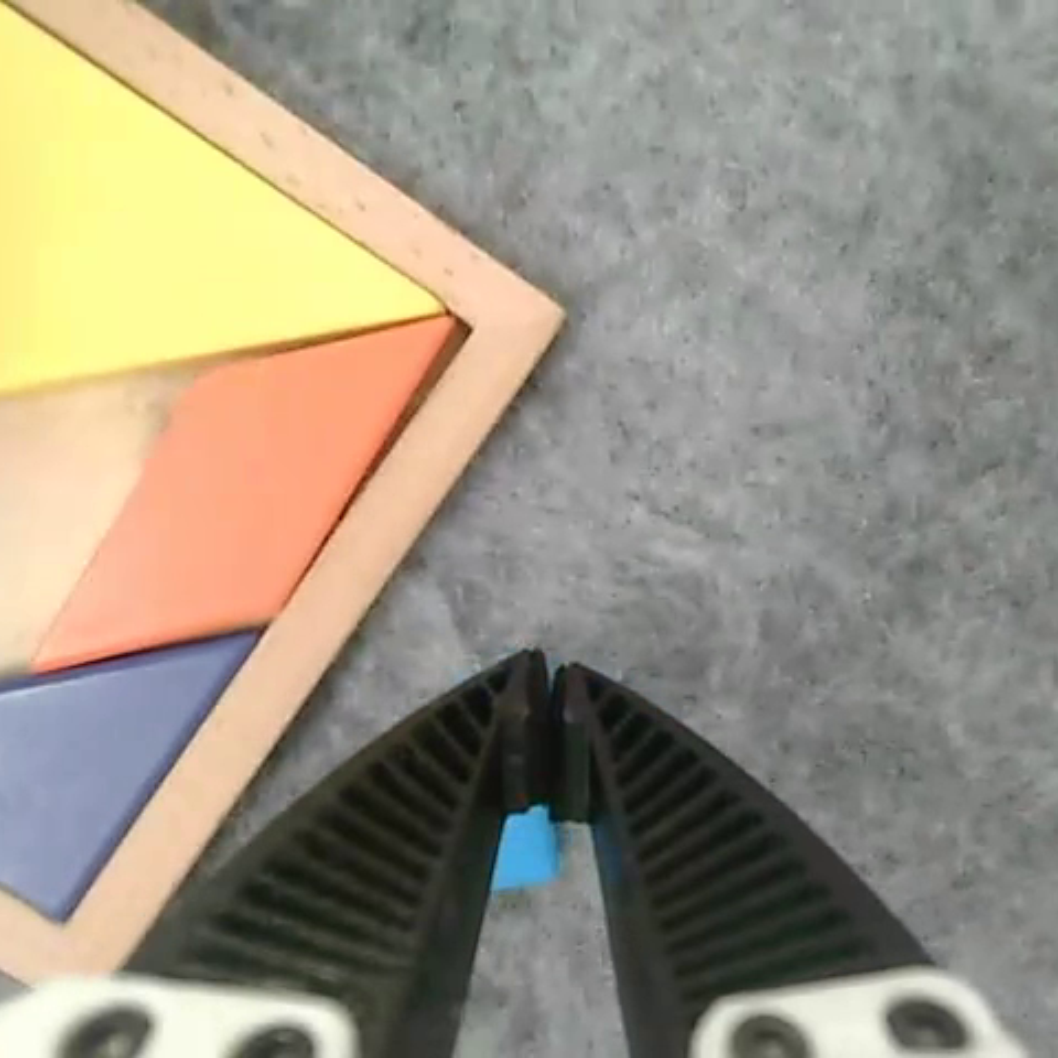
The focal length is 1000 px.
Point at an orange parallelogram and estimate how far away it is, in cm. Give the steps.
Pixel: (230, 519)
Endpoints: (157, 436), (323, 545)
Apparent span = √((323 - 157)² + (545 - 436)²) = 199 px
Physical span ≈ 2.8 cm
Depth = focal length × physical span / apparent span = 1000 × 2.8 / 199 = 14.1 cm
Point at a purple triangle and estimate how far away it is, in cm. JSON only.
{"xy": [54, 761], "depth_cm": 14.3}
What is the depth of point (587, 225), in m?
0.158
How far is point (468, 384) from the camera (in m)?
0.148
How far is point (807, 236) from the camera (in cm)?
16.3
